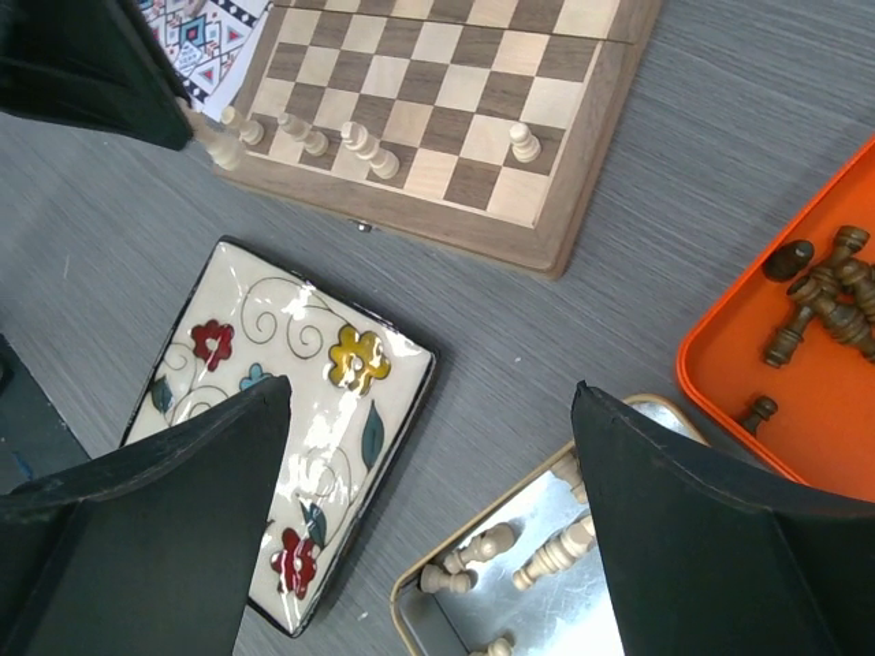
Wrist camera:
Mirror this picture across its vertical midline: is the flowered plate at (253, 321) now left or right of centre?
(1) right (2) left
1
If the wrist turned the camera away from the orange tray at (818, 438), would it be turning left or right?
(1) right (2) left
2
